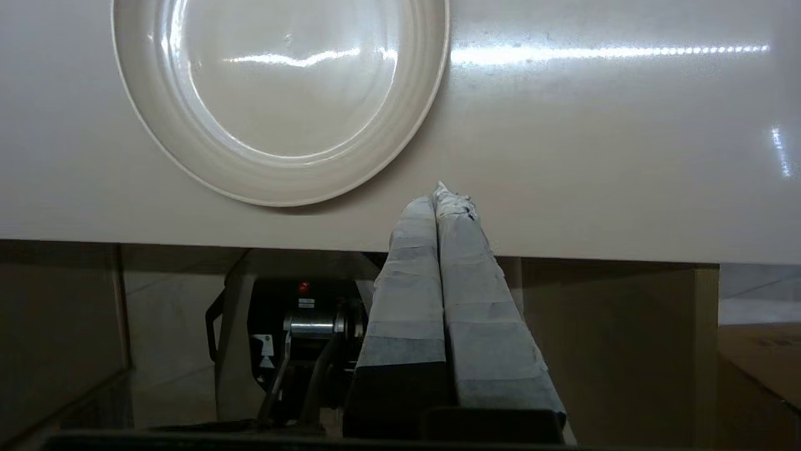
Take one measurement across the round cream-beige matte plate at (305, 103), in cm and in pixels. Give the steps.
Real span ≈ 18.3 cm
Edge pixels: (133, 103), (431, 103)
Span in pixels = 431 − 133 = 298 px
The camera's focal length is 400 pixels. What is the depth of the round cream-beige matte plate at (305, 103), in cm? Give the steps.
Distance = focal length × real span ÷ span in pixels = 400 × 18.3 ÷ 298 = 24.6 cm
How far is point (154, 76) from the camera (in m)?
0.25
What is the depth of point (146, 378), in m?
1.22
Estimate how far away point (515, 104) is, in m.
0.24
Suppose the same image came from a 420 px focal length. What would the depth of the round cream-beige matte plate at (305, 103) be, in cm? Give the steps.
Distance = focal length × real span ÷ span in pixels = 420 × 18.3 ÷ 298 = 25.8 cm
